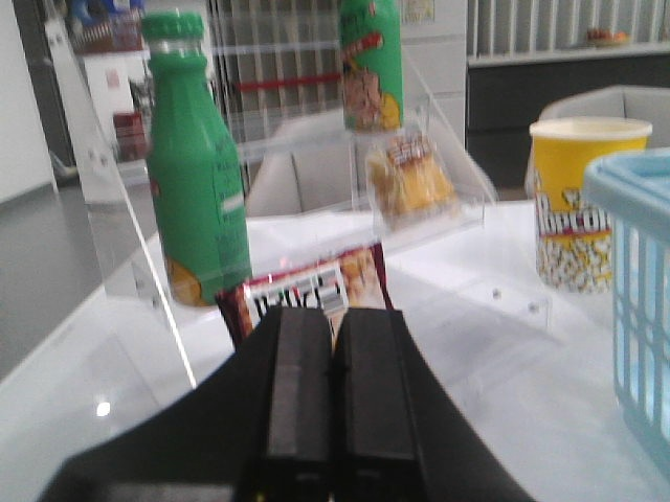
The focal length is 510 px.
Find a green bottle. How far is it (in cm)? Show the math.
Pixel: (192, 161)
Edge pixels: (148, 164), (236, 150)
Size in pixels = sqrt((236 - 148)^2 + (164 - 150)^2) = 89 px
Actual size ≈ 6.2 cm
Depth = focal length * actual size / size in pixels = 510 * 6.2 / 89 = 35.5 cm
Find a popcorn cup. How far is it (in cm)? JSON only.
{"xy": [573, 227], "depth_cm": 56.2}
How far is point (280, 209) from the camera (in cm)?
103.8
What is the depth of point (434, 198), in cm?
51.4
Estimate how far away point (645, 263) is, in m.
0.319
